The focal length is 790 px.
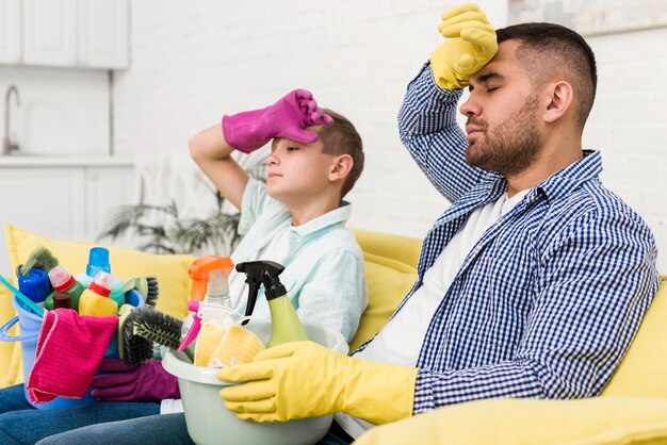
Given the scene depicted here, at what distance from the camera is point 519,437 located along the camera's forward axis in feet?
2.78

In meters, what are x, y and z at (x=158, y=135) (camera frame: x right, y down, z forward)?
(-0.96, -0.48, 4.36)

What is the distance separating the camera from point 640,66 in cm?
194

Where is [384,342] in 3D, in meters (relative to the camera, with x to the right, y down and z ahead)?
(0.09, 0.22, 1.43)

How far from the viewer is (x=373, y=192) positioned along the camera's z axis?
2.82 meters

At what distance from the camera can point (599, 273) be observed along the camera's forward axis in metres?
1.10

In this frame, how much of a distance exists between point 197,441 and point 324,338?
28 cm

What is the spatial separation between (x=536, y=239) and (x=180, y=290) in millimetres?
1059

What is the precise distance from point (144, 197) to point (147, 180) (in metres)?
0.11

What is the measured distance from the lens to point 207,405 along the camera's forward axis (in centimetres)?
111

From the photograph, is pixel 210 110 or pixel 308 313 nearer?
pixel 308 313

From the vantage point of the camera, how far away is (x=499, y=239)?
129cm

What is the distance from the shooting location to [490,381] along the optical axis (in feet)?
3.56

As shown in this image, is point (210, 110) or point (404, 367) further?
point (210, 110)

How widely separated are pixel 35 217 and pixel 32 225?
0.15 ft

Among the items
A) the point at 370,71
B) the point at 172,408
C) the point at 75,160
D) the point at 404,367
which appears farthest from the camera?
the point at 75,160

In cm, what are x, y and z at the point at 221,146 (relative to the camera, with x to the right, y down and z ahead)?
(-28, -19, 196)

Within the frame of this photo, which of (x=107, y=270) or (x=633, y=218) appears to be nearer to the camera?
(x=633, y=218)

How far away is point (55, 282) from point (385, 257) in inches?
32.6

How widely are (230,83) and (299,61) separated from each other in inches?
22.6

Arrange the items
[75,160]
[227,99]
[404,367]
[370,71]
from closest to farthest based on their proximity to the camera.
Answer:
[404,367] < [370,71] < [227,99] < [75,160]

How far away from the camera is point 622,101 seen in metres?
1.99

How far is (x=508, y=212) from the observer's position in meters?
1.32
